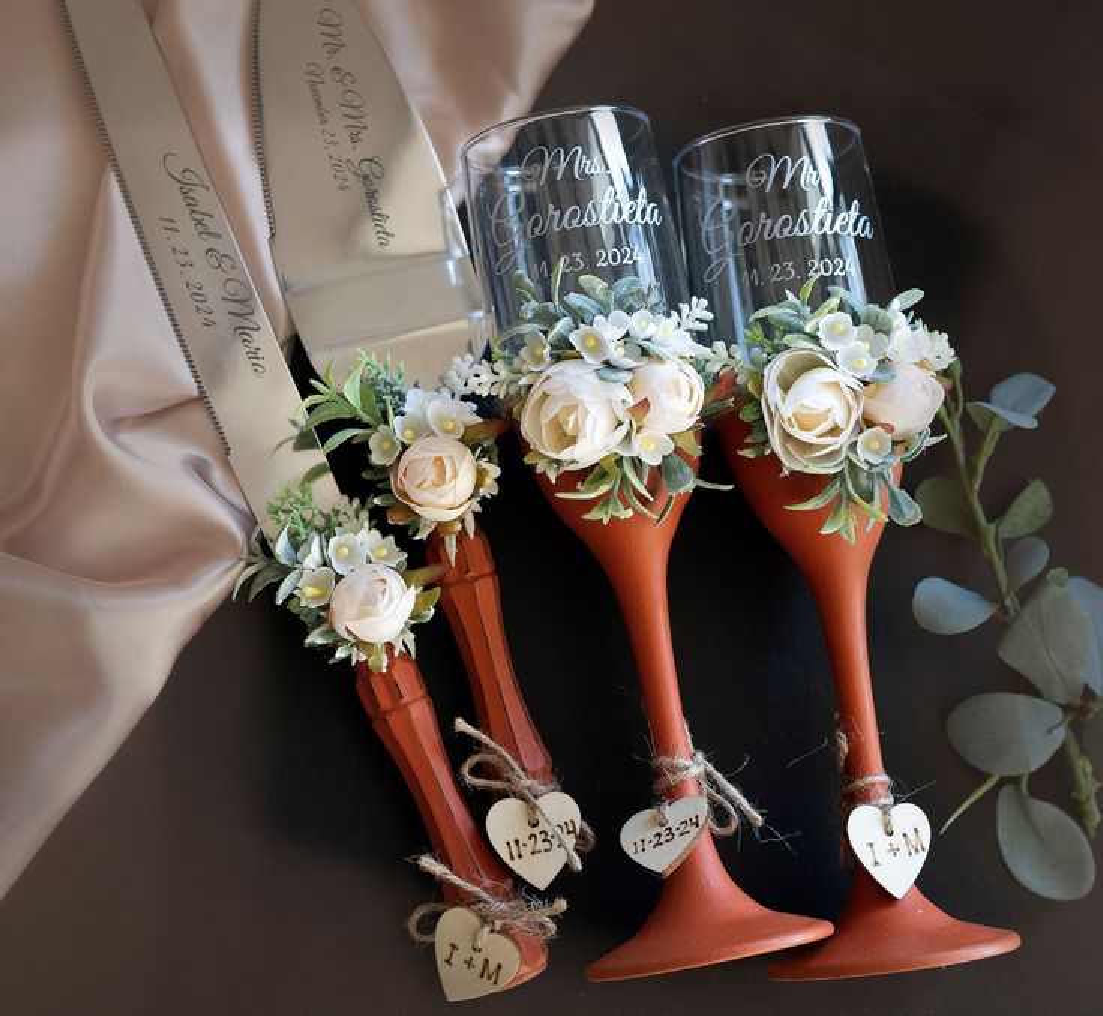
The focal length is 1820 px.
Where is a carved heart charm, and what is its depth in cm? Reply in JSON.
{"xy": [892, 847], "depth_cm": 48.0}
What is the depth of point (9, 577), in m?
0.490
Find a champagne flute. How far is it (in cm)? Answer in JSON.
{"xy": [613, 239], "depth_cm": 48.5}
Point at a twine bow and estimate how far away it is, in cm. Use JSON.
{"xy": [483, 908], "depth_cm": 48.3}
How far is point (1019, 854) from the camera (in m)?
0.509
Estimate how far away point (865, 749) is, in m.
0.491
